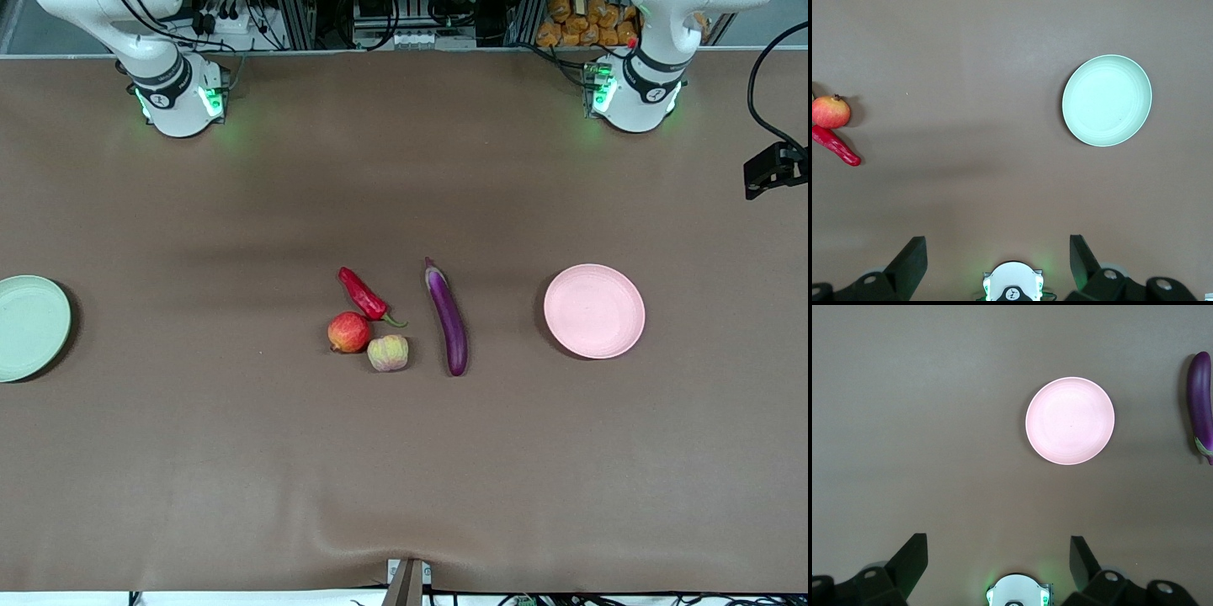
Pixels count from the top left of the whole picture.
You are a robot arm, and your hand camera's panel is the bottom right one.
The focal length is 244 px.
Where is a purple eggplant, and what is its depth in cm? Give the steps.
Position in the image: (1200, 406)
Endpoints: (1198, 354), (1201, 454)
Apparent size = √((1201 - 1198)² + (454 - 354)²) = 100 px
Physical size ≈ 21.8 cm
Depth = focal length · physical size / apparent size = 244 · 21.8 / 100 = 53.2 cm
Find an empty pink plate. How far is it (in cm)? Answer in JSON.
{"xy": [1070, 421], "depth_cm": 56.0}
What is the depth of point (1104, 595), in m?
0.093
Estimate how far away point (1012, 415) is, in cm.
57.3
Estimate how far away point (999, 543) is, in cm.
67.5
